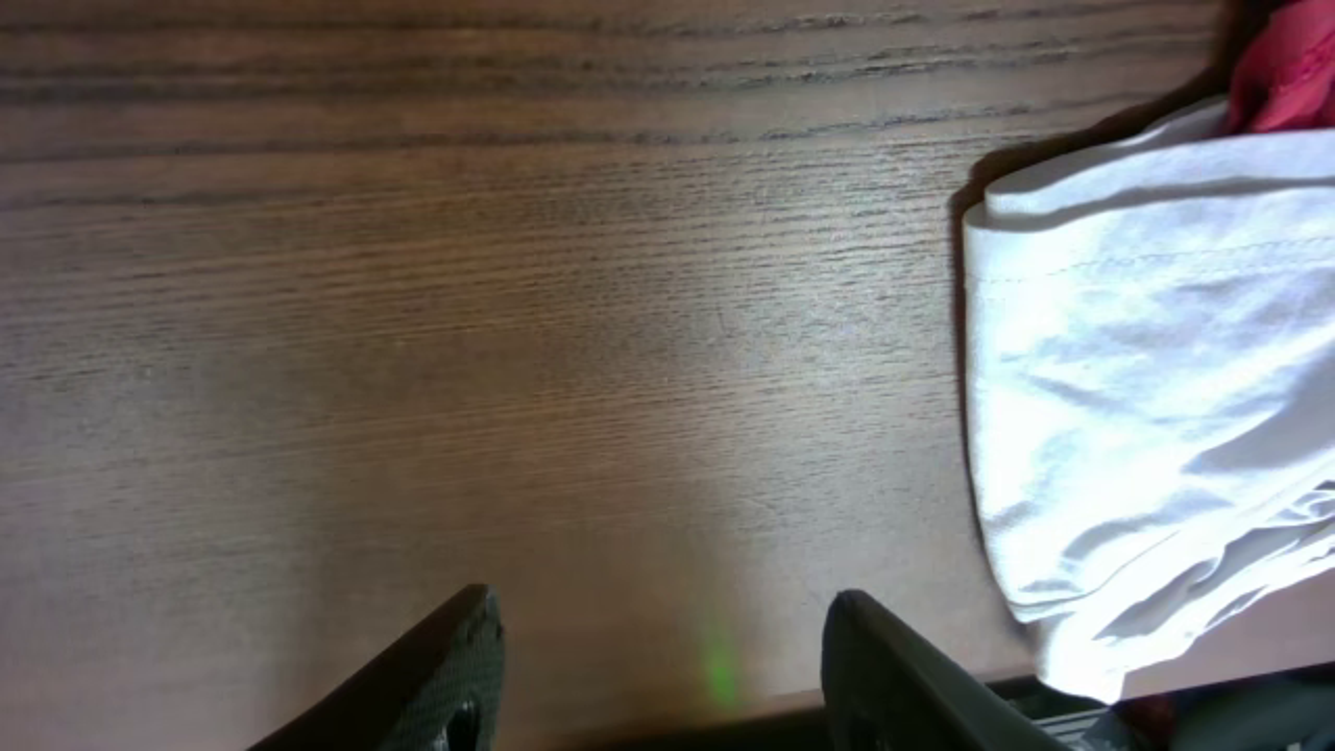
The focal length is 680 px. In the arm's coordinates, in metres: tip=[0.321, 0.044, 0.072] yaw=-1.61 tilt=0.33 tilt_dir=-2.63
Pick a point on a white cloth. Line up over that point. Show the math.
White cloth: pixel (1152, 243)
Where the gripper would land: (601, 296)
Offset right in the image ≈ 0.126 m
Offset up in the image ≈ 0.011 m
Image right, in the arm's axes = (cos(yaw), sin(yaw)) = (cos(-1.61), sin(-1.61)) = (-0.039, -0.999)
Image up, in the arm's axes = (-sin(yaw), cos(yaw)) = (0.999, -0.039)
Move = offset right × image right + offset up × image up = 0.126 × (-0.039, -0.999) + 0.011 × (0.999, -0.039) = (0.006, -0.126) m
Target = tip + move = (0.321, 0.044) + (0.006, -0.126) = (0.327, -0.082) m
Length of the move = √(0.006² + (-0.126)²) = 0.126 m
Already lined up (within 0.02 m)? 0.126 ≥ 0.02, so no
